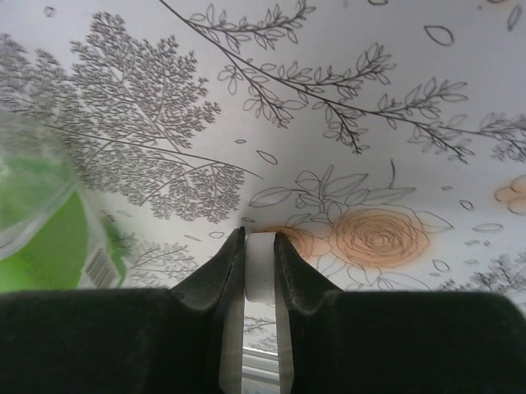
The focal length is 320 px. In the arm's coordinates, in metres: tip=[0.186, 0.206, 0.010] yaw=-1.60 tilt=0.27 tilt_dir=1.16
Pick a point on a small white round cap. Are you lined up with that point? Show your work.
Small white round cap: pixel (260, 280)
Where the gripper would land: (260, 237)
Gap right in the picture: about 0.005 m
Gap up in the picture: about -0.007 m
Picture right, in the arm's axes = (cos(yaw), sin(yaw)) = (cos(-1.60), sin(-1.60)) = (-0.029, -1.000)
Picture up, in the arm's axes = (-sin(yaw), cos(yaw)) = (1.000, -0.029)
Move = gap right * picture right + gap up * picture up = 0.005 * (-0.029, -1.000) + (-0.007) * (1.000, -0.029) = (-0.007, -0.005) m
Target = tip + move = (0.186, 0.206) + (-0.007, -0.005) = (0.179, 0.201) m
Length of the move = sqrt((-0.007)^2 + (-0.005)^2) = 0.009 m
Lined up (within 0.02 m)? 0.009 < 0.02, so yes
